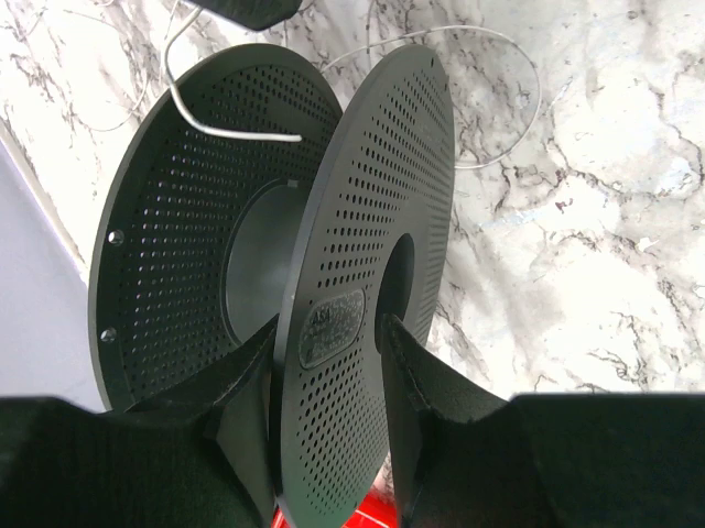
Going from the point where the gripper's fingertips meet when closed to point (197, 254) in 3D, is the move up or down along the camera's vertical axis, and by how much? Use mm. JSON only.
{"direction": "up", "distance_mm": 25}

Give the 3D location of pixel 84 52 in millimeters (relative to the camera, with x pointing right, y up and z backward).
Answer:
(-230, 184, -362)

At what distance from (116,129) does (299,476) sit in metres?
0.37

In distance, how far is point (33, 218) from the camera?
0.50 metres

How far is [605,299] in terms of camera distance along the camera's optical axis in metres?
0.25

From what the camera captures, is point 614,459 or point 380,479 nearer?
point 614,459

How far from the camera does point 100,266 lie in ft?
0.46

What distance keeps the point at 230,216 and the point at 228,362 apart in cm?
10.6

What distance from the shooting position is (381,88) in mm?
137

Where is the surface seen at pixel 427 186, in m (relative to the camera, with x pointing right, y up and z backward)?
(0.033, 0.038, -0.200)

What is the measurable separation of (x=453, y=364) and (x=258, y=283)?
181 mm

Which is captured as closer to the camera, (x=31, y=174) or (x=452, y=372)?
(x=452, y=372)

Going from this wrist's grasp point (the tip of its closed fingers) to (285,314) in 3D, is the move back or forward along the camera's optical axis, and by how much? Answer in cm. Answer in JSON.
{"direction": "back", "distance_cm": 3.6}

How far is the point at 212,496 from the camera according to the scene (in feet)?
0.22

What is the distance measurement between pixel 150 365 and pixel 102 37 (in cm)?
31.5

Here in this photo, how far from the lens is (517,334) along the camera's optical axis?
0.938 feet

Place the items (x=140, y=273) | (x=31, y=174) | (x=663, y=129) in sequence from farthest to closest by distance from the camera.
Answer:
(x=31, y=174), (x=663, y=129), (x=140, y=273)

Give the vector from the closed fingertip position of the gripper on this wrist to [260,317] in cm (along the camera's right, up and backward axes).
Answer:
(-3.7, -0.3, -4.9)

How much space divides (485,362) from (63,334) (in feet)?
1.57

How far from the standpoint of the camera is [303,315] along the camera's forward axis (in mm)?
119

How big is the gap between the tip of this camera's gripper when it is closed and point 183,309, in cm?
6.9

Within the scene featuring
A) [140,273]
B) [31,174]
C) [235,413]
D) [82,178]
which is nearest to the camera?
[235,413]

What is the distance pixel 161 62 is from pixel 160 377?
26.7 cm

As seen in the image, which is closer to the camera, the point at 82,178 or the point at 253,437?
the point at 253,437

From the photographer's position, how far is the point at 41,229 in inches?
19.78

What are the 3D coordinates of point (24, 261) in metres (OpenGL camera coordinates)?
(-0.377, 0.009, -0.485)

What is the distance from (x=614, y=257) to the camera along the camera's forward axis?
0.24 meters
